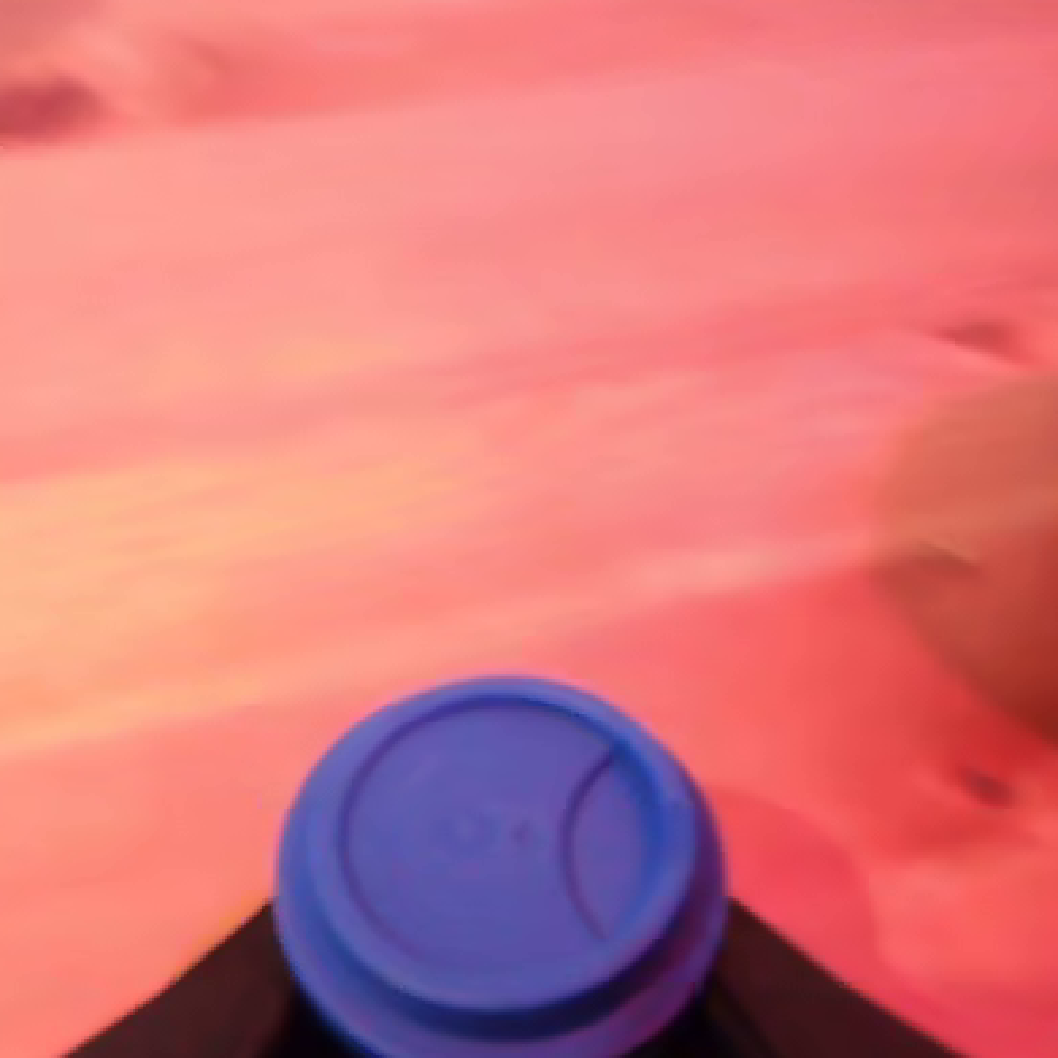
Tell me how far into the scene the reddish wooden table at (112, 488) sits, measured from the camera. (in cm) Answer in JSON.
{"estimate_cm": 18}
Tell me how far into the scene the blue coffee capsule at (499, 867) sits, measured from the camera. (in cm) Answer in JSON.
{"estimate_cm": 9}
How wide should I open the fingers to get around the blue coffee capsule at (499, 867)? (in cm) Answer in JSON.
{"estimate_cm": 3}
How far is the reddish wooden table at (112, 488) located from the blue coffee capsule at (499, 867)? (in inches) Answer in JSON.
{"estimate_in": 4}
